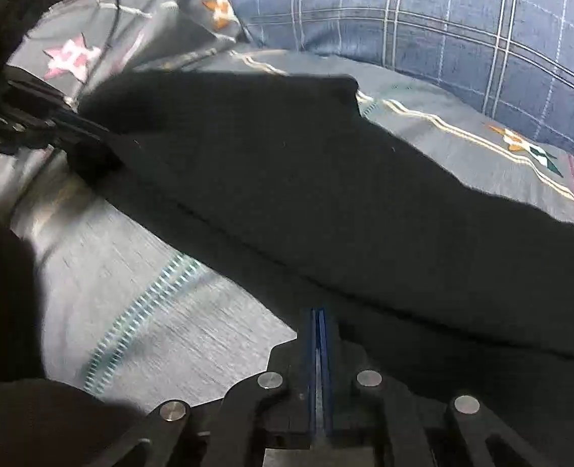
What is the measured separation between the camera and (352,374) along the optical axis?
8.1cm

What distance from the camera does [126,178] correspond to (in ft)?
0.66

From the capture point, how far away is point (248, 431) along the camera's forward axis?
0.06m

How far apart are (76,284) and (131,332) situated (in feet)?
0.19

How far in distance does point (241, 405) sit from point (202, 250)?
0.11 m

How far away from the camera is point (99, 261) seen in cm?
17.0

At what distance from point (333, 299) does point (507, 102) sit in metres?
0.38

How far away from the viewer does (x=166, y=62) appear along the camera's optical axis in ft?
1.24

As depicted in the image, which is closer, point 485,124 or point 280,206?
point 280,206

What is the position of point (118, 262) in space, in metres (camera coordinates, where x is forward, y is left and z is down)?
(0.169, 0.102, 0.017)

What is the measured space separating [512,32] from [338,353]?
1.399 ft

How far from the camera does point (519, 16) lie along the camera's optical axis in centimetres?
23.7

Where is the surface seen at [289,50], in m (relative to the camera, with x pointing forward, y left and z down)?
(0.427, 0.001, -0.284)

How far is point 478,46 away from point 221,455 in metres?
0.45

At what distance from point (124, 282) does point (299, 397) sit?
13.1 centimetres

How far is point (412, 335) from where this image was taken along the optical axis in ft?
0.40

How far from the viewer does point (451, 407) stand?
0.06 metres

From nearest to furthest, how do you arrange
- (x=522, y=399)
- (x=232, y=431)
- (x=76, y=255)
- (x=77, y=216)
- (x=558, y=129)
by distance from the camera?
(x=232, y=431), (x=522, y=399), (x=76, y=255), (x=77, y=216), (x=558, y=129)

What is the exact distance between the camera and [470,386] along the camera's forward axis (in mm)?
105

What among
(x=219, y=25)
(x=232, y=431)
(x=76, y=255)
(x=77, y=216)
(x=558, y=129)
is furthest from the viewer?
(x=219, y=25)

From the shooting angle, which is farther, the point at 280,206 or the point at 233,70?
the point at 233,70

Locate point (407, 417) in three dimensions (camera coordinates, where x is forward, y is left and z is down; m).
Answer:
(0.059, -0.027, 0.042)

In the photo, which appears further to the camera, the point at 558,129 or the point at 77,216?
the point at 558,129
